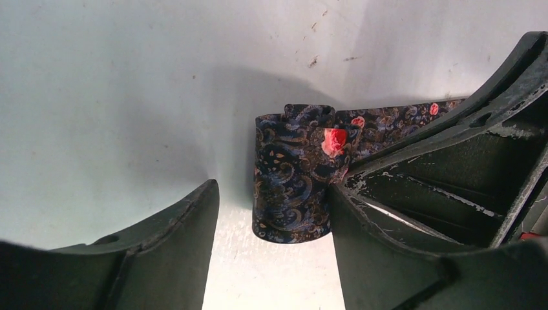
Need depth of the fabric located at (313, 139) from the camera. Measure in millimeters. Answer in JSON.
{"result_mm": 133}
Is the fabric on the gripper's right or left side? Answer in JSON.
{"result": "right"}
